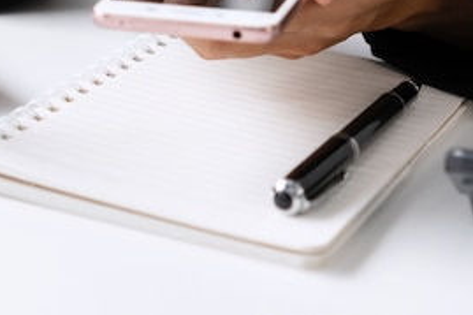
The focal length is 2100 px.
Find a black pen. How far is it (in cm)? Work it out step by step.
Location: (340, 152)
Opposite edges: (280, 208), (414, 81)
Apparent size = sqrt((414 - 280)**2 + (208 - 81)**2) = 185 px
Real size ~ 7.2 cm
Distance from the camera = focal length * real size / apparent size = 2100 * 7.2 / 185 = 81.7 cm
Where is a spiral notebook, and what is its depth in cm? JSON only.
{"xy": [203, 145], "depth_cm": 85.7}
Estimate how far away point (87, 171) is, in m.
0.83
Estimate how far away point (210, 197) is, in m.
0.81
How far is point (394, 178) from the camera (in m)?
0.84
